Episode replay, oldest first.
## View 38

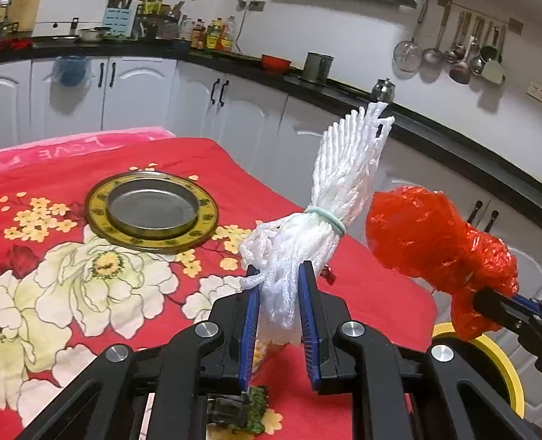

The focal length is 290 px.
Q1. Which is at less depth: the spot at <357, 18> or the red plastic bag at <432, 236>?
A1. The red plastic bag at <432, 236>.

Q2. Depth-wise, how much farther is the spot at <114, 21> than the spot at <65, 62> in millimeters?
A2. Approximately 435 millimeters.

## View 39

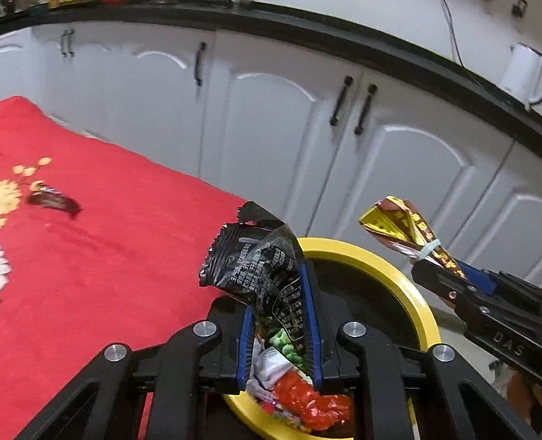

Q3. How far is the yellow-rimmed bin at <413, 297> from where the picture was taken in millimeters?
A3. Approximately 339 millimeters.

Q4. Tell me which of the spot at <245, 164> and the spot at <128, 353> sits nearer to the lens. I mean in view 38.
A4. The spot at <128, 353>.

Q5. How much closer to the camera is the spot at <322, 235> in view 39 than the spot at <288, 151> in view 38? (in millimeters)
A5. 214 millimeters.

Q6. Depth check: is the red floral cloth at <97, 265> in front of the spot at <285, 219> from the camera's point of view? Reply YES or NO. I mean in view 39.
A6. YES.

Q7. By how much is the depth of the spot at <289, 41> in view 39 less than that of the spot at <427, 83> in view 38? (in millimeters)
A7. 548 millimeters.

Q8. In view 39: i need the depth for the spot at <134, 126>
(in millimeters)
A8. Approximately 936 millimeters.

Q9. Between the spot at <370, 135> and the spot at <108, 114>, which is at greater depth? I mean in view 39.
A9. The spot at <108, 114>.

